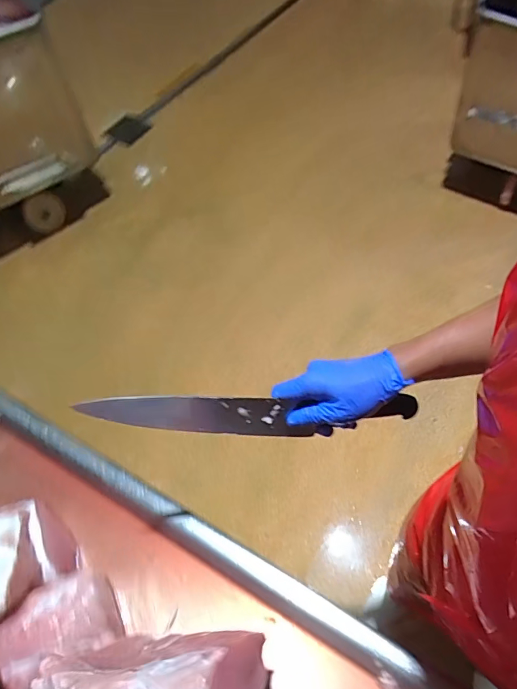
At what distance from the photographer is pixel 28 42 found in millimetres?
2111

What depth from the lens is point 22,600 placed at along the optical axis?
1.723 feet

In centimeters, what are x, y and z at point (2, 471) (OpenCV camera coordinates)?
(-38.5, 21.1, 71.9)

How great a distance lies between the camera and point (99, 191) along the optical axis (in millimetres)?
2621

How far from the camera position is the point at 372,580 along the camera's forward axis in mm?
1202

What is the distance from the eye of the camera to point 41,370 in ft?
6.437

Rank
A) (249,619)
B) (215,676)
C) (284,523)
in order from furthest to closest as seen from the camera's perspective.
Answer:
(284,523) → (249,619) → (215,676)

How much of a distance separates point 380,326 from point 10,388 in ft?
4.953

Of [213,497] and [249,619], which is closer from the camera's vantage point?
[249,619]

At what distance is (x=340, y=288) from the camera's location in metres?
1.889

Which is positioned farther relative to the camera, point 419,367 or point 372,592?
point 372,592

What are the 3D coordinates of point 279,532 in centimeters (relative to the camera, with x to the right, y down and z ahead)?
(7.5, 63.4, 135.1)

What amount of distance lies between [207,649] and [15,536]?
1.086 ft

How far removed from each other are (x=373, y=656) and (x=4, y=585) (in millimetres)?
443

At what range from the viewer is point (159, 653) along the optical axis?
357mm

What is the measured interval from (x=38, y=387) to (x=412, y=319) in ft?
5.188

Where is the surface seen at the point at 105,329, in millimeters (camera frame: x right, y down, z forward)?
(-623, -18, 2063)

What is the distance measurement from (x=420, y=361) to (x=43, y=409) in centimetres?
181.4

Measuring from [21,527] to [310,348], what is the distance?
139.2cm

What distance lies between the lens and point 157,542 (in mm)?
586

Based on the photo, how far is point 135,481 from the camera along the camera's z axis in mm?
634

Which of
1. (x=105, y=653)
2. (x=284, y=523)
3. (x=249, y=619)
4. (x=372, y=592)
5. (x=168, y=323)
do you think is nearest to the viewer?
(x=105, y=653)

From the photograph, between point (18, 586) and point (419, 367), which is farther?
point (18, 586)
